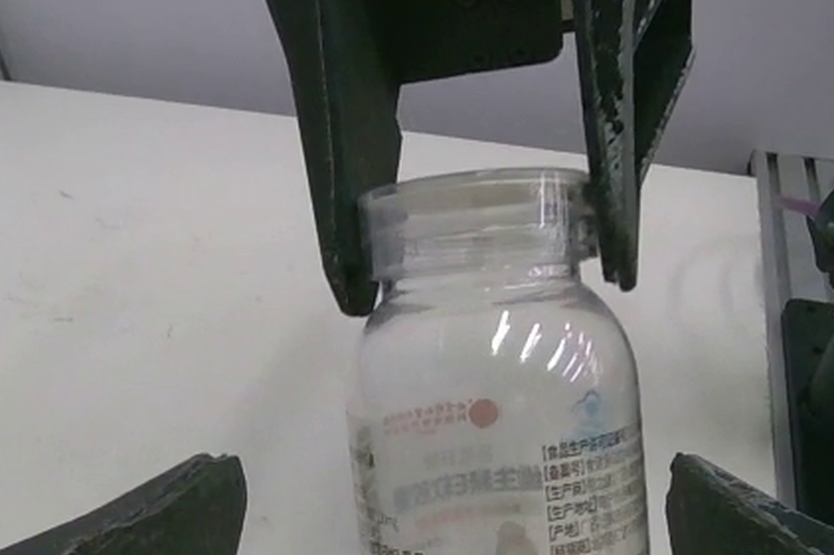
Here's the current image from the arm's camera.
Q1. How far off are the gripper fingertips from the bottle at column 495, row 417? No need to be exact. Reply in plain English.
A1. Measured from the fingertips, the bottle at column 495, row 417 is 39 mm away.

